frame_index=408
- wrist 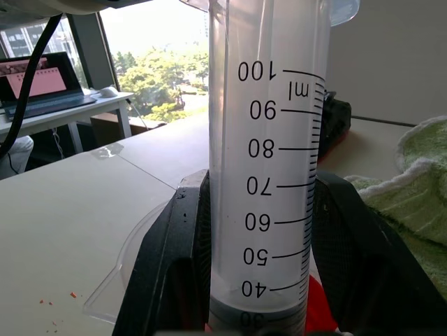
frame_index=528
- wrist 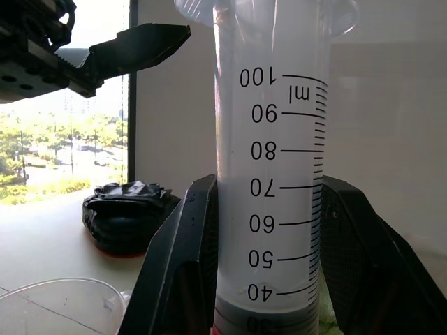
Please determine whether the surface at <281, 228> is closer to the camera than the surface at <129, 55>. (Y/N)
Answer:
Y.
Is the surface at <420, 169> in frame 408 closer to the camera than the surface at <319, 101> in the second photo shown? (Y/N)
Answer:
N.
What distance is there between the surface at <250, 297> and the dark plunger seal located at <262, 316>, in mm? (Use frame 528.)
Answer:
Approx. 6 mm.
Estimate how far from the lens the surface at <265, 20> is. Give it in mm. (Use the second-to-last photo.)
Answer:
Approx. 66 mm.
